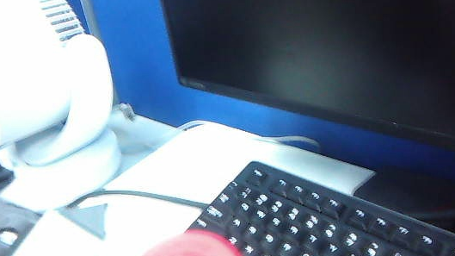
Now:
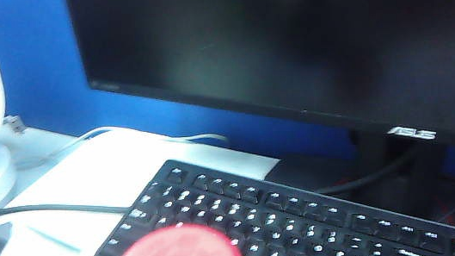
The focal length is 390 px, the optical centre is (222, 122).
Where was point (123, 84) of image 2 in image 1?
[209, 84]
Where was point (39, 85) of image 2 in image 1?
[147, 78]
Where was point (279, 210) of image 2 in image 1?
[363, 231]
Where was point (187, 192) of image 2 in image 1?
[266, 197]
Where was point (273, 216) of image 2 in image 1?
[354, 237]
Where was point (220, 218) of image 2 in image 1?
[295, 230]
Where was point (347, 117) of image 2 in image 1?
[448, 138]
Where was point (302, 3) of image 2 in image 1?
[398, 5]
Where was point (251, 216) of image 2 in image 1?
[329, 233]
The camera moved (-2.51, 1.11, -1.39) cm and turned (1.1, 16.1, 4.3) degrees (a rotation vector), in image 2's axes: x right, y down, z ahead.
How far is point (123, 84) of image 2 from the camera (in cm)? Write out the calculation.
In image 1: (209, 84)
Lens distortion: small
With the camera's turn undone = (209, 84) rotated by (-1.1, -16.1, -4.3) degrees = (93, 95)
Parallax in x = 93 - 123 = -30 px
Pixels from centre = 93 - 222 = -129 px
Depth = (focal length * move right - pixels from centre * move ahead) / parallax = (390 * (-2.51) - (-129) * (-1.39)) / (-30) = (-978.9 - 179.31) / (-30) = -1158.21 / (-30) = 38.6 cm
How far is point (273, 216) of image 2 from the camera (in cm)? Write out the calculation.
In image 1: (354, 237)
Lens distortion: small
With the camera's turn undone = (354, 237) rotated by (-1.1, -16.1, -4.3) degrees = (248, 233)
Parallax in x = 248 - 273 = -25 px
Pixels from centre = 248 - 222 = 26 px
Depth = (focal length * move right - pixels from centre * move ahead) / parallax = (390 * (-2.51) - 26 * (-1.39)) / (-25) = (-978.9 - (-36.14)) / (-25) = -942.76 / (-25) = 37.7 cm
